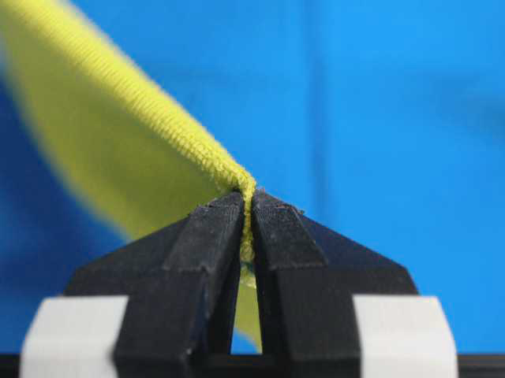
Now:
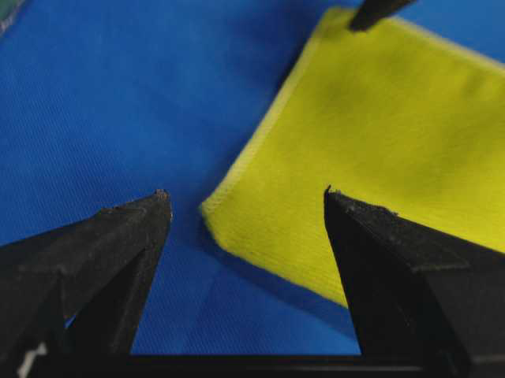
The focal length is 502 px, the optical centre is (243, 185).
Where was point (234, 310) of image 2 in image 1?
out of view
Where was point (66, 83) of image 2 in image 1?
out of view
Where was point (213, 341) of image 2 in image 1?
out of view
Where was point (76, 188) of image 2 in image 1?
out of view
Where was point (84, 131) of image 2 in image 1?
out of view
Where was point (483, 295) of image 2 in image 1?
on the gripper
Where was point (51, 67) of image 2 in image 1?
out of view
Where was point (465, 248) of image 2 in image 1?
on the gripper
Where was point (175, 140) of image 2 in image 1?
out of view
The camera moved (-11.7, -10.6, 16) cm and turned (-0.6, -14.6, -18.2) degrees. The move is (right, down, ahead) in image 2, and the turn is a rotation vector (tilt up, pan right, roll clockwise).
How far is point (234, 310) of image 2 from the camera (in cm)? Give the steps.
In image 1: out of view, so can't triangulate
Depth by eye ≈ 21.7 cm
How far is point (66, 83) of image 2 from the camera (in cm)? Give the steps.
In image 1: out of view, so can't triangulate
Depth by eye ≈ 26.1 cm
